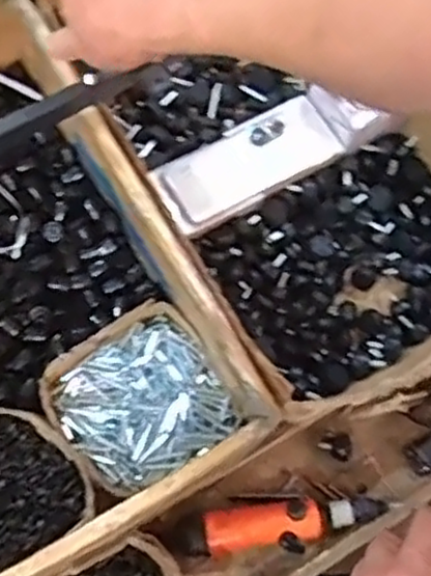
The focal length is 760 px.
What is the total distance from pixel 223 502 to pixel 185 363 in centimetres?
15.6

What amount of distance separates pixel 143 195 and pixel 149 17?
0.209 meters

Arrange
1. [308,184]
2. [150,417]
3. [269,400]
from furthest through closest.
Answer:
[308,184], [150,417], [269,400]

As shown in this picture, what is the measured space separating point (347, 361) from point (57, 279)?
0.313 meters

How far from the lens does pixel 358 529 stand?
780mm

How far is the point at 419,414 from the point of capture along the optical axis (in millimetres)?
877

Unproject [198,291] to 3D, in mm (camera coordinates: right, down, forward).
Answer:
(-16, 2, 675)

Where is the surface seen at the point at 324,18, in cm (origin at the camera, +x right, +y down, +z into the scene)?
(6.3, -15.4, 42.9)

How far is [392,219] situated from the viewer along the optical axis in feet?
2.851

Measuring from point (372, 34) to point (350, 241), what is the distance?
457 millimetres

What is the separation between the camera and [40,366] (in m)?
0.747

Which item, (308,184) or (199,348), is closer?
(199,348)

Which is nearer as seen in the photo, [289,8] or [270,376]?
[289,8]

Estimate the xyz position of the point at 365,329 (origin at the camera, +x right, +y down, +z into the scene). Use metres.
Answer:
(0.158, 0.042, 0.832)

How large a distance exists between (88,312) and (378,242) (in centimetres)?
32.9

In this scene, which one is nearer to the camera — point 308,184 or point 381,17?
point 381,17

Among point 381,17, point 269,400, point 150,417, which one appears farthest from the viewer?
point 150,417

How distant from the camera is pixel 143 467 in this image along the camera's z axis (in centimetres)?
70.7

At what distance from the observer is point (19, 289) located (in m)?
0.798

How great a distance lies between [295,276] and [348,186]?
118mm

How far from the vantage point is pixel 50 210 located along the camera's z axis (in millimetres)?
819

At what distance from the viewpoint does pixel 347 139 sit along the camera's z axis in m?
0.851

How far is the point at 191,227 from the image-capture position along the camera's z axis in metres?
0.791
